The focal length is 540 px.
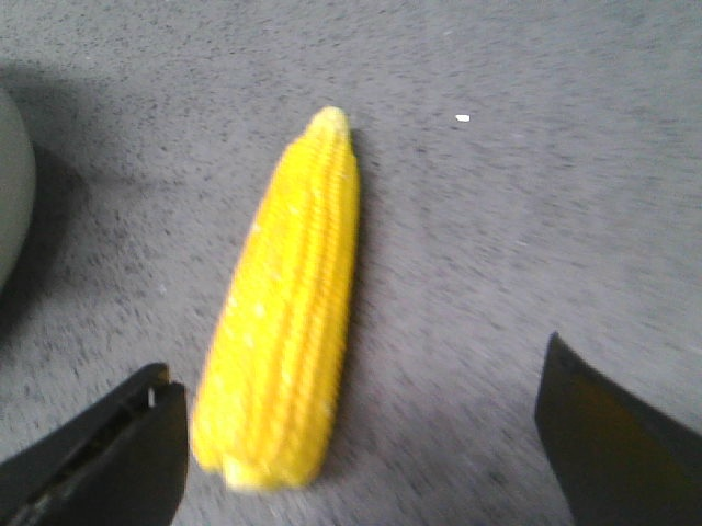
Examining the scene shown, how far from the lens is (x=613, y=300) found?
9.54 inches

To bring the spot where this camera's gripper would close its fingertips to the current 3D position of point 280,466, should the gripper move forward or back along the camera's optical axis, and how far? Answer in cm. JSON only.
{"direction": "forward", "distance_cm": 7.2}

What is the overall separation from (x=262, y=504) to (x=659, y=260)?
0.670 ft

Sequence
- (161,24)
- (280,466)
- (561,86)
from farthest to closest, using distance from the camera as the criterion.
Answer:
(161,24) > (561,86) > (280,466)

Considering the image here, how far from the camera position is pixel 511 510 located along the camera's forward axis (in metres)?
0.205

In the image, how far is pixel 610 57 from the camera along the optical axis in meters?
0.319

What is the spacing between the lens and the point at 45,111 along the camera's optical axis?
0.351 m

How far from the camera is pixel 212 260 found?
27.8cm

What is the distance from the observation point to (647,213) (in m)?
0.263

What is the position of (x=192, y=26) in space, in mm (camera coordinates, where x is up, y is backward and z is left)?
(157, -381, 108)

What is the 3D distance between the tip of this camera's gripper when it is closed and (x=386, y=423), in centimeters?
11.8

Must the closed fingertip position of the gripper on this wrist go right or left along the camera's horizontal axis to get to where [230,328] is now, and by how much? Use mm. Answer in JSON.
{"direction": "left", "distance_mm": 48}

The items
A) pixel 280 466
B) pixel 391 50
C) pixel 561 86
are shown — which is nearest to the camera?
pixel 280 466

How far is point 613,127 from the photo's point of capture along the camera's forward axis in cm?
29.2

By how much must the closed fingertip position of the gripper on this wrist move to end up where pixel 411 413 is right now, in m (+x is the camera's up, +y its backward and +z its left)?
(-0.037, -0.111, -0.024)

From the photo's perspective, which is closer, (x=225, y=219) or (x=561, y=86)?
(x=225, y=219)

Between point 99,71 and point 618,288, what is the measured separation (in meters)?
0.342

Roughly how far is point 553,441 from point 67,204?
0.290 meters

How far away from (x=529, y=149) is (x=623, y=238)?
0.222 ft

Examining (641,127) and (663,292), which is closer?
(663,292)

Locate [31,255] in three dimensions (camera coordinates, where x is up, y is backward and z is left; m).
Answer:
(-0.003, -0.292, 0.170)

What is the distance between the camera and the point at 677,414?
0.705ft

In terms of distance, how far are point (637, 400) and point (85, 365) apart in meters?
0.240

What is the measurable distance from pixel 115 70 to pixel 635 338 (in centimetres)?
34.6

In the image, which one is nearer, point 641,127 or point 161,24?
point 641,127

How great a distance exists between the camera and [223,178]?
0.306 m

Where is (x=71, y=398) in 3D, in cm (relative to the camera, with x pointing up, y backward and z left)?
(-6.7, -24.8, 12.6)
